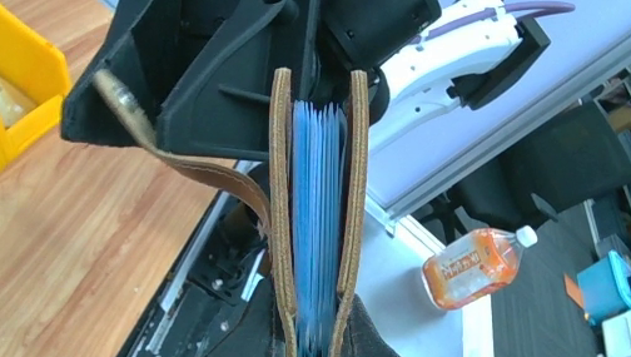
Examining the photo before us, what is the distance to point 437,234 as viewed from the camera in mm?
2698

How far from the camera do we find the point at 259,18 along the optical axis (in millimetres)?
201

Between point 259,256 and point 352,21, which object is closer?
point 352,21

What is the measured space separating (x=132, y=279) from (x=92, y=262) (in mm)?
45

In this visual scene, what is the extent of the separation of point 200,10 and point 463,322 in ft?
2.878

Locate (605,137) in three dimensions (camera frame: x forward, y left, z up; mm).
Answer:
(2567, -1372, 193)

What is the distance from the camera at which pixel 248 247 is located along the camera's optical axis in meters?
0.682

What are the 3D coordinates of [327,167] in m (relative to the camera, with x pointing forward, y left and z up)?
(0.114, -0.002, 0.002)

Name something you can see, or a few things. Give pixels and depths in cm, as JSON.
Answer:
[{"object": "card holder", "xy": [318, 232], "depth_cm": 10.9}]

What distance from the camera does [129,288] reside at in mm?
565

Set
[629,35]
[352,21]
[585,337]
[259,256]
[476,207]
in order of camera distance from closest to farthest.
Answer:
[352,21] < [259,256] < [629,35] < [476,207] < [585,337]

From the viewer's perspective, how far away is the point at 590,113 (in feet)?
8.944

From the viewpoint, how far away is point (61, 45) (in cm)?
70.0

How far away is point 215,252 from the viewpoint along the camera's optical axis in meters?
0.666

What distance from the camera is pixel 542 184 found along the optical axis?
2572 mm

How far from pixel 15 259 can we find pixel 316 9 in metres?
0.419

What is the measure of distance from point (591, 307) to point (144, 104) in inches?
169.98

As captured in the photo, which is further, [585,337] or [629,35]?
[585,337]
